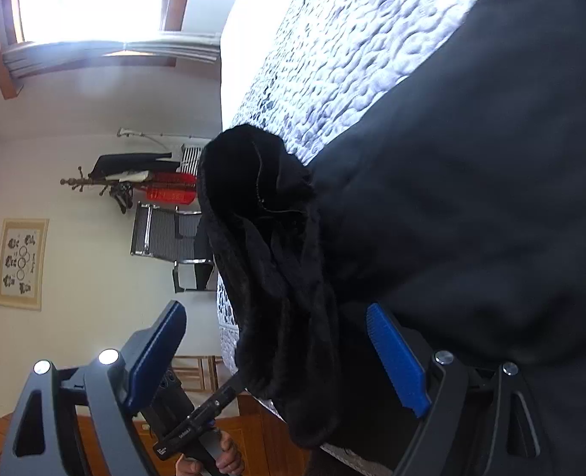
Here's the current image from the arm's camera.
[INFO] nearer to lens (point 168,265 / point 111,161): point 111,161
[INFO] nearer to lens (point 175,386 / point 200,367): point 175,386
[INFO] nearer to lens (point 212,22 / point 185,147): point 212,22
